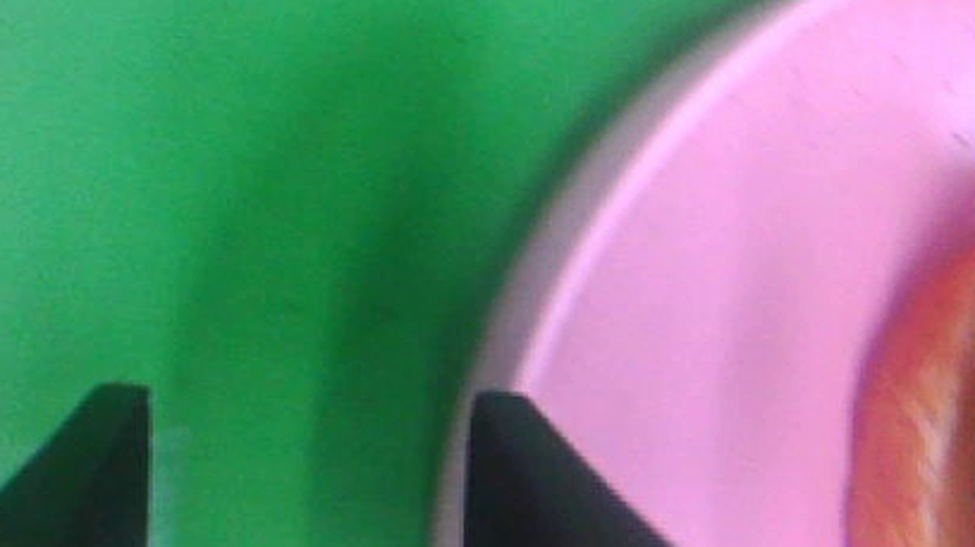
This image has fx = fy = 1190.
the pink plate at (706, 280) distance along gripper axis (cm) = 7.7
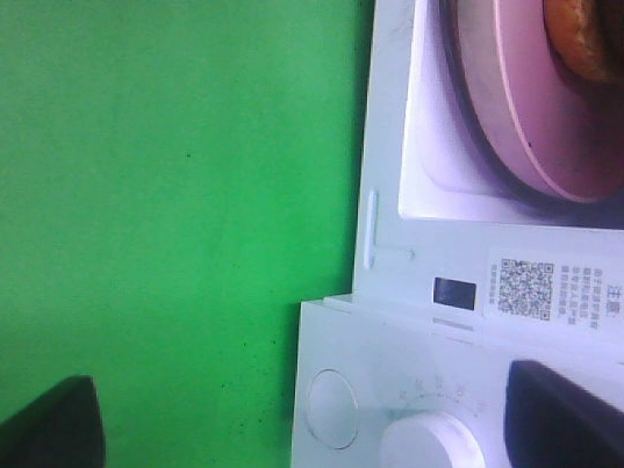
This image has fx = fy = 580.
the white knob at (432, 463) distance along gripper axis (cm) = 6.4
